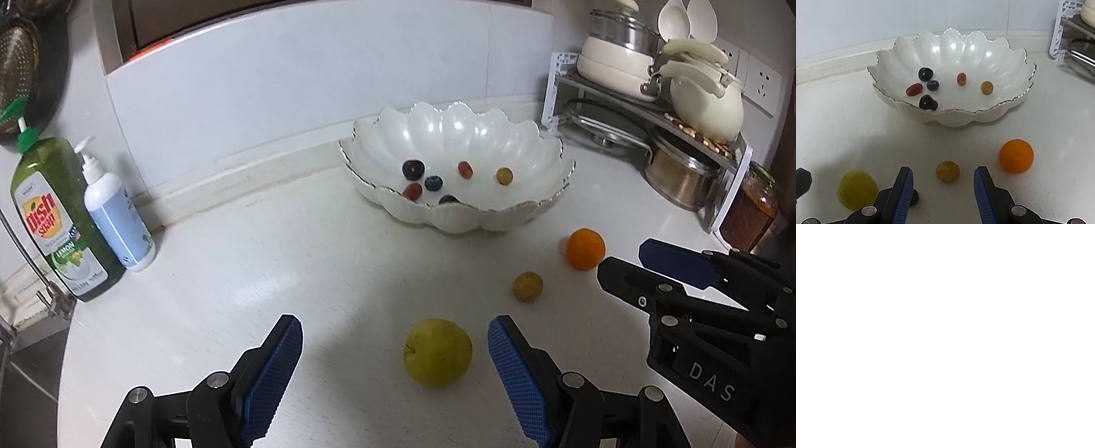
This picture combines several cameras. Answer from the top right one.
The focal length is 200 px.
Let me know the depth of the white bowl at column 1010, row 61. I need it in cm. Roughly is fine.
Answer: 37
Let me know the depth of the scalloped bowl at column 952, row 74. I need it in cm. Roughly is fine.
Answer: 41
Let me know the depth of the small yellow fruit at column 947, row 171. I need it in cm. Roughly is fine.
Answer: 23
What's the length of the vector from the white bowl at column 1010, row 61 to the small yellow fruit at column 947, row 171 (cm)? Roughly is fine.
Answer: 25
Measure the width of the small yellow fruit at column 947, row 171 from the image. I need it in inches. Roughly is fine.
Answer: 1
